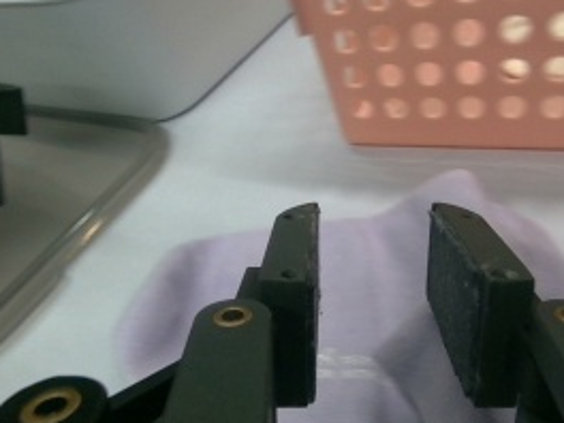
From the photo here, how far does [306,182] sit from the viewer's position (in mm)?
206

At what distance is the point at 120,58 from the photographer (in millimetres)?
251

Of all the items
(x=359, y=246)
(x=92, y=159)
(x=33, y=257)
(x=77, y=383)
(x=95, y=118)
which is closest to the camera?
(x=77, y=383)

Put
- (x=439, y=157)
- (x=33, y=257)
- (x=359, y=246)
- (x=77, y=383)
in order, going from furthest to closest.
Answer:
(x=33, y=257)
(x=439, y=157)
(x=359, y=246)
(x=77, y=383)

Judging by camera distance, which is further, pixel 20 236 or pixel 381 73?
pixel 20 236

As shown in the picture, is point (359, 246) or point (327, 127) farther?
point (327, 127)

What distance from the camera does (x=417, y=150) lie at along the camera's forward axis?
7.80 inches

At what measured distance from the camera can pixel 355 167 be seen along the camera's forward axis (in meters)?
0.203

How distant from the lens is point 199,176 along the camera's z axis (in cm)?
23.5

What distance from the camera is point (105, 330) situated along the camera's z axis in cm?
18.3

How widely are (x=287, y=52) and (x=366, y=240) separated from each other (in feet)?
0.589

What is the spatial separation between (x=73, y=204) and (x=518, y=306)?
0.740 ft

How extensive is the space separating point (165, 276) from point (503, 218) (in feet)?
0.410

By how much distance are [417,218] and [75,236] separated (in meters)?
0.155

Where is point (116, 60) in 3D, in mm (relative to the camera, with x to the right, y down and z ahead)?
(-84, -78, 253)

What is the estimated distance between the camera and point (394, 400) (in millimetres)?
121

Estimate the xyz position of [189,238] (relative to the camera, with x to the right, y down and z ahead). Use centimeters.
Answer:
(-3.9, 1.1, 20.5)

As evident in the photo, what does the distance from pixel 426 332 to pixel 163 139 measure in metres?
0.189

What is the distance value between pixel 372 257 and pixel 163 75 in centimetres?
16.7

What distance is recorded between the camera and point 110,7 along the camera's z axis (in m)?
0.232

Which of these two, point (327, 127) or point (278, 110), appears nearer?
point (327, 127)

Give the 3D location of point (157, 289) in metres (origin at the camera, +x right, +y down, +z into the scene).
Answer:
(-0.045, 0.029, 0.176)

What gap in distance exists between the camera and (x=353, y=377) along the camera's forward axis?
12.1cm
